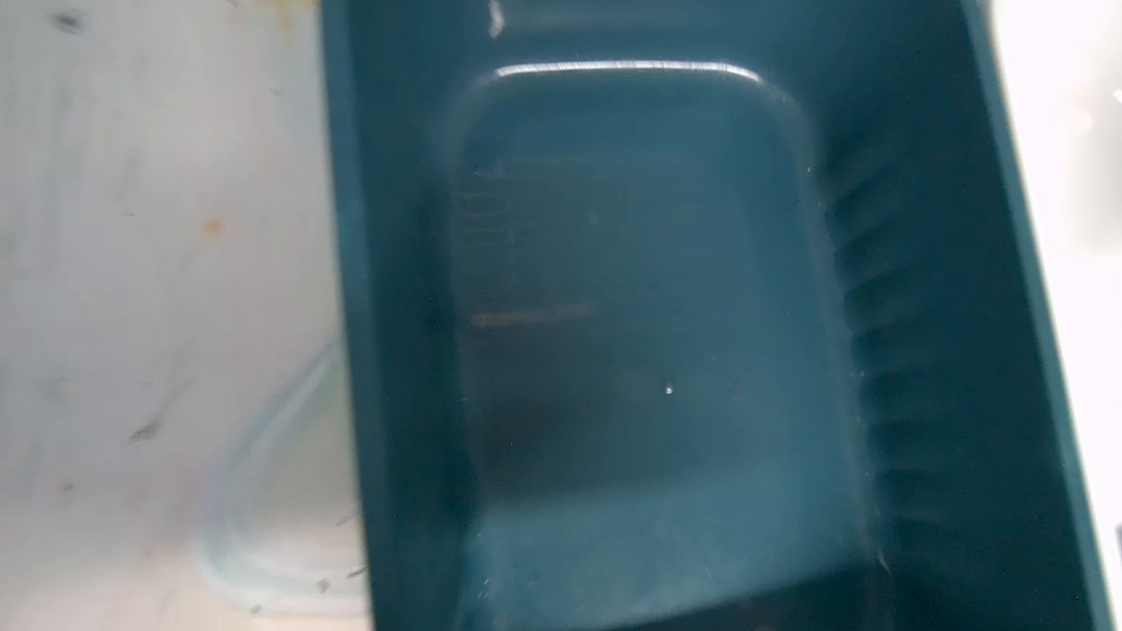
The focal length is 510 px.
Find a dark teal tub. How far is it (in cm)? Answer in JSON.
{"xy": [719, 473], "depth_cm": 17.4}
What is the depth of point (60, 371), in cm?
14.5
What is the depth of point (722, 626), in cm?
16.8
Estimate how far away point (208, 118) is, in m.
0.16
